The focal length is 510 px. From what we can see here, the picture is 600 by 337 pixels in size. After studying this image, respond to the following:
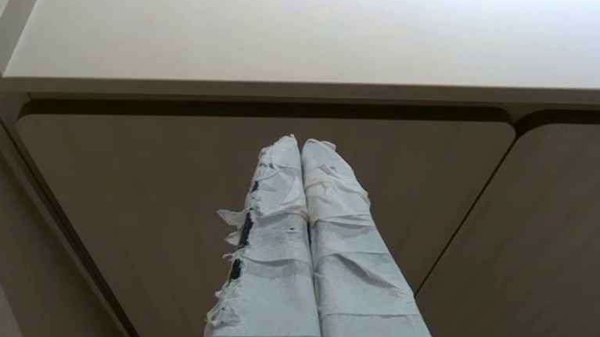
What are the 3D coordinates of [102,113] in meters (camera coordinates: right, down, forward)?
(-0.154, -0.043, 0.386)

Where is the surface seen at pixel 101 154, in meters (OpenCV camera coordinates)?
(-0.172, -0.012, 0.425)

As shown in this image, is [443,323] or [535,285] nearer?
[535,285]

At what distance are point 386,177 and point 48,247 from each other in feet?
1.298

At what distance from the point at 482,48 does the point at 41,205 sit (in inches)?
18.14

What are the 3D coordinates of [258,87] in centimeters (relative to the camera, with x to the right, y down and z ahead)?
(-3.1, -5.9, 37.1)

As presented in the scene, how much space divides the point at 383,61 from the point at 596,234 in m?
0.339

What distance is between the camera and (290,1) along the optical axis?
42.1 cm

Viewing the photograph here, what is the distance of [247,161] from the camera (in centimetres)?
43.9

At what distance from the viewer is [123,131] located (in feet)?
1.317

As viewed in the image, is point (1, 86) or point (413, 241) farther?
point (413, 241)

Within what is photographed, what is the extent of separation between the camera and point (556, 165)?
0.457 metres

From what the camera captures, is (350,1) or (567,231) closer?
(350,1)

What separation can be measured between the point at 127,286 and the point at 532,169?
0.495 m

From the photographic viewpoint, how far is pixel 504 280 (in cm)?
65.0

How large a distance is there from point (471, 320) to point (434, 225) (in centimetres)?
30.6

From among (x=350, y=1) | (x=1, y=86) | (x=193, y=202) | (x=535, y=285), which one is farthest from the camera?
(x=535, y=285)

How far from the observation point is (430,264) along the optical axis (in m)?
0.611

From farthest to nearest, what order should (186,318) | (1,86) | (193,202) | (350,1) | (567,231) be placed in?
(186,318) > (567,231) > (193,202) > (350,1) > (1,86)

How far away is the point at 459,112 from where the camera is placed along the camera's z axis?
1.347 feet

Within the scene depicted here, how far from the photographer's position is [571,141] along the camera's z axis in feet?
1.412

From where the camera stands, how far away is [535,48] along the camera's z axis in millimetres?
410

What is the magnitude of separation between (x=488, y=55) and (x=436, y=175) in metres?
0.115
